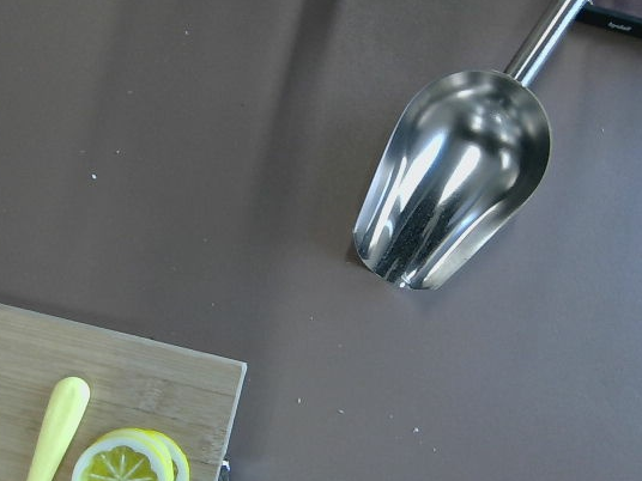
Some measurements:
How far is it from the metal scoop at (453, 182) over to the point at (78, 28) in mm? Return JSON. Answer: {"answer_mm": 279}
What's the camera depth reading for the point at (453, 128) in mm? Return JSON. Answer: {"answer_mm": 358}
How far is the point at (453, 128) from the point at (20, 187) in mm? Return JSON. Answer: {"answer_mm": 291}
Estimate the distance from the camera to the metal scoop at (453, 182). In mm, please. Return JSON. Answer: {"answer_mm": 358}
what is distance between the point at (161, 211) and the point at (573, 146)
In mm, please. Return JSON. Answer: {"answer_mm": 290}
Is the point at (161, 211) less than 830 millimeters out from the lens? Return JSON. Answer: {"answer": true}
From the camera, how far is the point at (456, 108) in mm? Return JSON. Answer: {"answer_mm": 355}
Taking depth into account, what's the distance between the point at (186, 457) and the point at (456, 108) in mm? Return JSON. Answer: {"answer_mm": 281}
